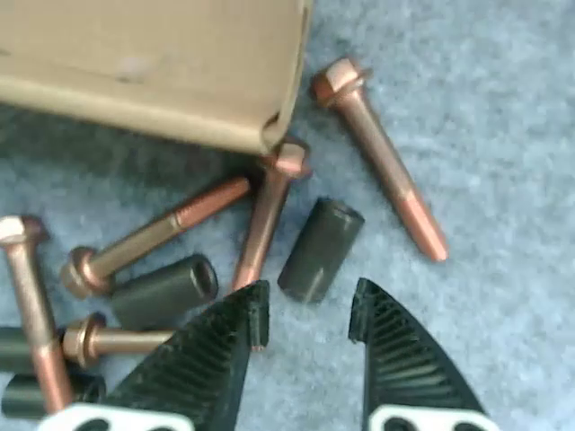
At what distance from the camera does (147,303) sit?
142mm

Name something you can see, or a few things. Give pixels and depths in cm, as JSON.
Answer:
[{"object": "box wall", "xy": [154, 63], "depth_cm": 12.8}, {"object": "loose sleeve", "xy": [321, 249], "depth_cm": 13.7}, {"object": "bolt", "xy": [268, 216], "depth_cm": 13.5}]

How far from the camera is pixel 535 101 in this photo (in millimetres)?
129

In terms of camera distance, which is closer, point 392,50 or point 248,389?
point 392,50

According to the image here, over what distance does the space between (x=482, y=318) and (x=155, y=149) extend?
5.27 inches

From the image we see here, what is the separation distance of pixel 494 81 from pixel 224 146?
9.2cm

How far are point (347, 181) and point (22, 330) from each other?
0.448ft

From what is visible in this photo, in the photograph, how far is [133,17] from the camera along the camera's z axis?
4.93 inches

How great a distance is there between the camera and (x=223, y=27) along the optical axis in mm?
125

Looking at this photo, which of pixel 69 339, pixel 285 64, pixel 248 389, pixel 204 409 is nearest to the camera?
pixel 204 409

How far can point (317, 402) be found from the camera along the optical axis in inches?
6.64

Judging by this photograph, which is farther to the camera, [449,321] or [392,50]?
[449,321]

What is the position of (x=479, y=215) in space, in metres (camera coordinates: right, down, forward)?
(0.063, 0.000, 0.141)

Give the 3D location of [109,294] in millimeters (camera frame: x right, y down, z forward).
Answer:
(-72, 30, 155)

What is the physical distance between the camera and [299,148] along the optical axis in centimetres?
12.5

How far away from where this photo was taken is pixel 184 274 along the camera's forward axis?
139 mm

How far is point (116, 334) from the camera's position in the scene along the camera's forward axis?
0.15 metres

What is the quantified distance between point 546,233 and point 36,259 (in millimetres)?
180
